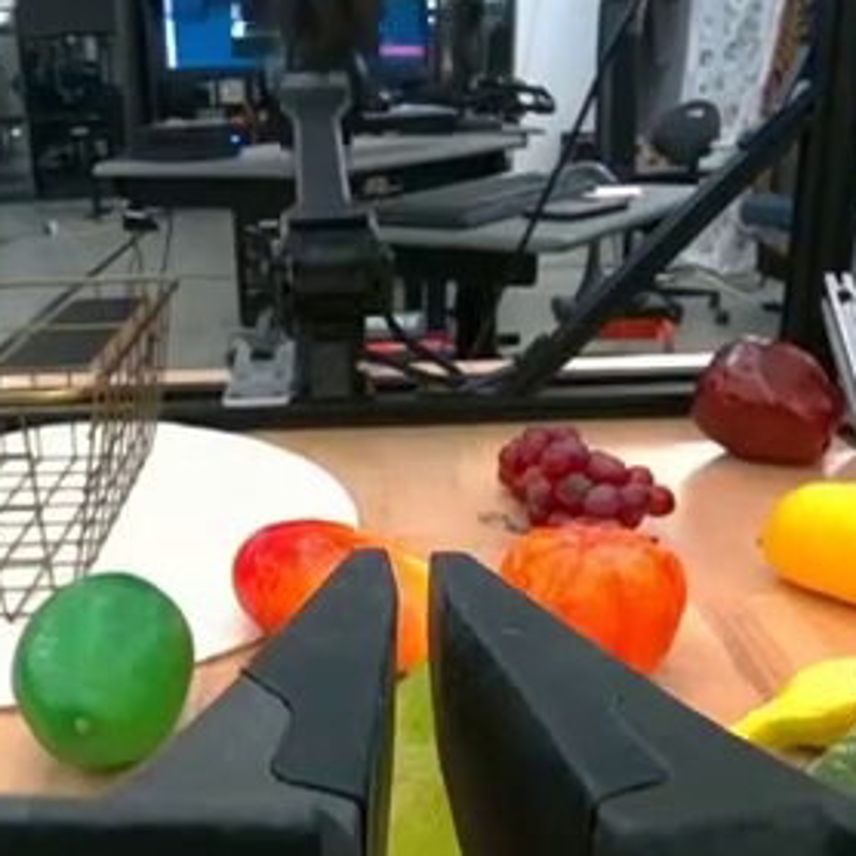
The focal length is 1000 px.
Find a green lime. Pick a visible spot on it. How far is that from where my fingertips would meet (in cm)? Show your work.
Where the fingertips would meet: at (405, 611), depth: about 11.0 cm
Green lime: at (103, 663), depth: about 35.5 cm
Forward = object depth - fingertip depth = 35.5 - 11.0 = 24.5 cm
Right of the fingertips: about -8.5 cm
Down from the fingertips: about 6.2 cm
Distance = sqrt(forward^2 + right^2 + down^2) = sqrt(24.5^2 + (-8.5)^2 + 6.2^2) = 26.7 cm
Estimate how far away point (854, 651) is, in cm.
43.8
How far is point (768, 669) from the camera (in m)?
0.427
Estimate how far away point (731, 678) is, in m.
0.424
